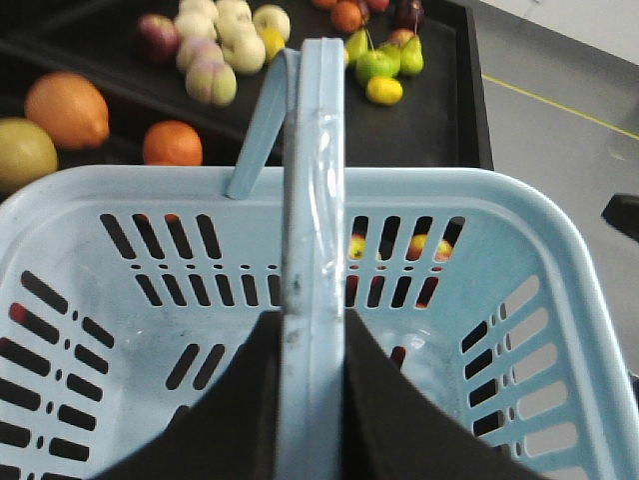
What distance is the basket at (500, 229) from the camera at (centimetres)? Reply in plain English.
The basket at (500, 229) sits about 25.1 cm away.
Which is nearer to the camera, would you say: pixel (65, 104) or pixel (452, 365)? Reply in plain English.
Pixel (452, 365), by the look of it.
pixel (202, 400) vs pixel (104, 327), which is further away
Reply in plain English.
Pixel (104, 327) is more distant.
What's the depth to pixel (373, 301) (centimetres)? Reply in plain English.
The depth is 35.1 cm.
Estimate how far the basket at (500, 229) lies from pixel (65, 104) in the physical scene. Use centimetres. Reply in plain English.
Somewhere around 56.9 cm.
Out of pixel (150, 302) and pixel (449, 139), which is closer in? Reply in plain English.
It's pixel (150, 302).
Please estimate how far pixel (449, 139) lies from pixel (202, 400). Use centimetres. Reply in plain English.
Approximately 100.2 cm.
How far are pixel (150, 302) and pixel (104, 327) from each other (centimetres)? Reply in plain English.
Somewhere around 3.4 cm.
